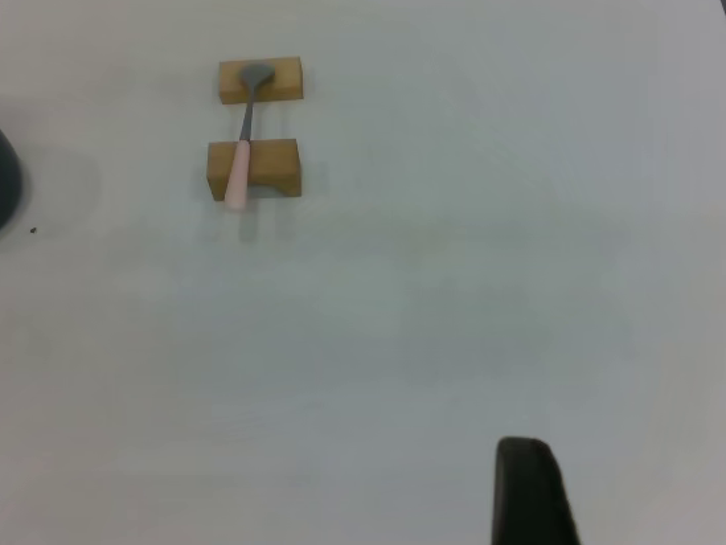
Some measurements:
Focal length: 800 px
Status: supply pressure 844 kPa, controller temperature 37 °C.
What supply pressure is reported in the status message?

844 kPa

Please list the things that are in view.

Spoon-like utensil, two wooden blocks, pale surface, dark object at the left edge, black gripper finger

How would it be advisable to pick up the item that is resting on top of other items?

Grasp it gently by its pink handle and lift it straight up so that the wooden blocks are not disturbed.

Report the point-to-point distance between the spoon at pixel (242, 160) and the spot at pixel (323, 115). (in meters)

Estimated: 0.089 metres.

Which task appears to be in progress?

Possibly picking up or placing a utensil

